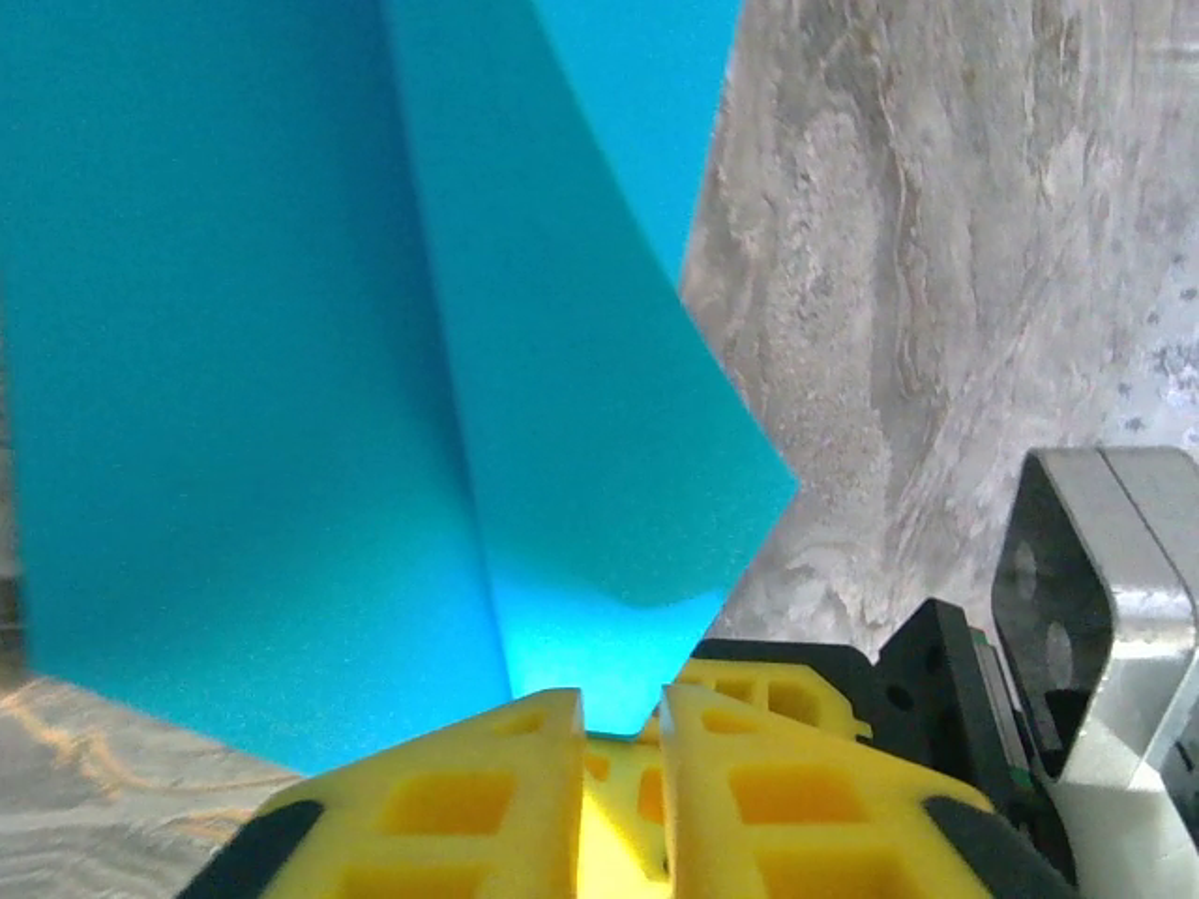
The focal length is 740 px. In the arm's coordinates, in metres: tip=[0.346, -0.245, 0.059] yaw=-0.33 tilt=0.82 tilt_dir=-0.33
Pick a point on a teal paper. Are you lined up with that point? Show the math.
Teal paper: at (343, 504)
Where the gripper would land if it went straight down: (440, 599)
Gap right in the image ≈ -0.013 m
Gap up in the image ≈ 0.023 m
Image right, in the arm's axes = (cos(yaw), sin(yaw)) = (cos(-0.33), sin(-0.33)) = (0.946, -0.324)
Image up, in the arm's axes = (-sin(yaw), cos(yaw)) = (0.324, 0.946)
Move = gap right * image right + gap up * image up = -0.013 * (0.946, -0.324) + 0.023 * (0.324, 0.946) = (-0.005, 0.026) m
Target = tip + move = (0.346, -0.245) + (-0.005, 0.026) = (0.341, -0.219) m
Length of the move = sqrt((-0.005)^2 + 0.026^2) = 0.026 m
Lined up (within 0.02 m)? 0.026 >= 0.02, so no
